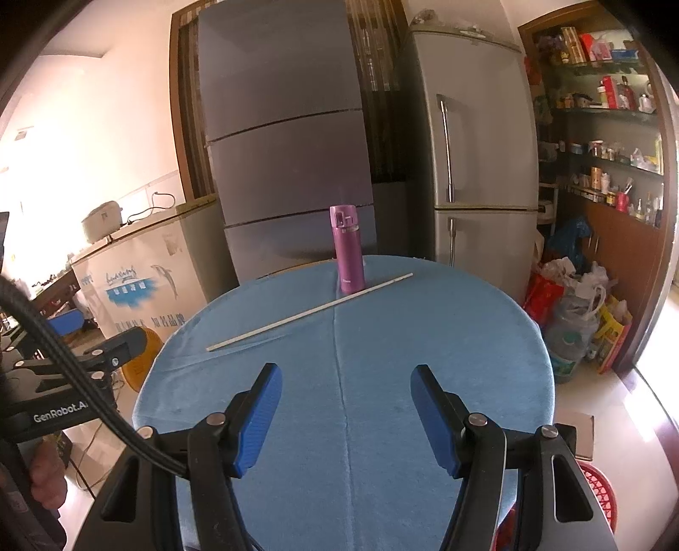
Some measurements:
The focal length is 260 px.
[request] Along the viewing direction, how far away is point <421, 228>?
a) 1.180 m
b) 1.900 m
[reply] a
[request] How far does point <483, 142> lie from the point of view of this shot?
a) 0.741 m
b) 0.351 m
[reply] a
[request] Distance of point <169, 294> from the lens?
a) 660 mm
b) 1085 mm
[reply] b
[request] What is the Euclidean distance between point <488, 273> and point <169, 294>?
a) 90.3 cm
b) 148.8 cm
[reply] b
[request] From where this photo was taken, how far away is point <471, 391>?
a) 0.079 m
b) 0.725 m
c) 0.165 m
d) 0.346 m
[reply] d
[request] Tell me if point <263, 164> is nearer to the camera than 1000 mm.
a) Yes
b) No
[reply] a
